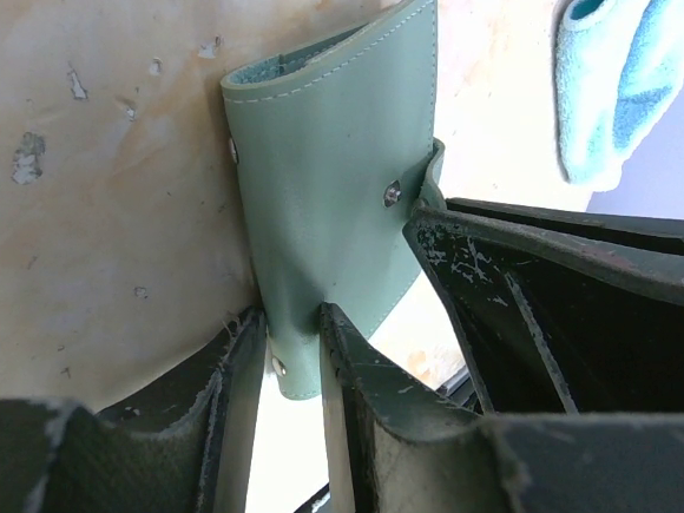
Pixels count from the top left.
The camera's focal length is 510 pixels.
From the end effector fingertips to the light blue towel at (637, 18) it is 304 millimeters.
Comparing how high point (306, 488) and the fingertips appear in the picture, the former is lower.
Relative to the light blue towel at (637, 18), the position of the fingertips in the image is lower.
